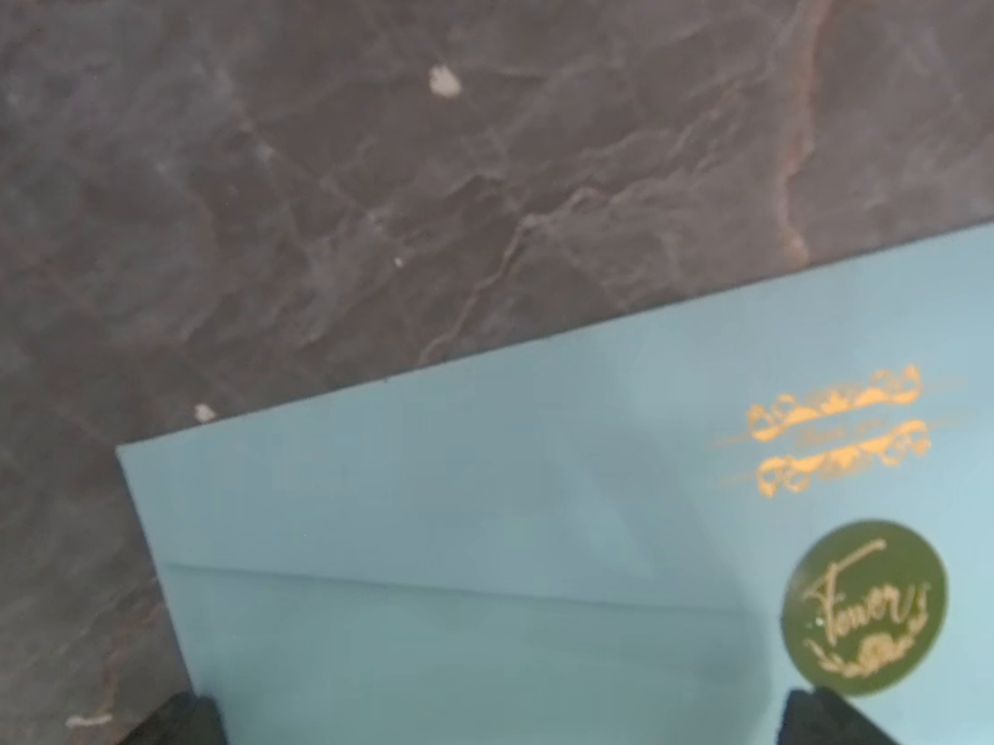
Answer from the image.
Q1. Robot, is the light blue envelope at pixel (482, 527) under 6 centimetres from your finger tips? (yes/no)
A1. Yes

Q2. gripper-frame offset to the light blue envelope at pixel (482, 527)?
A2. Left: 0.2 centimetres, up: 2.4 centimetres, forward: 1.3 centimetres

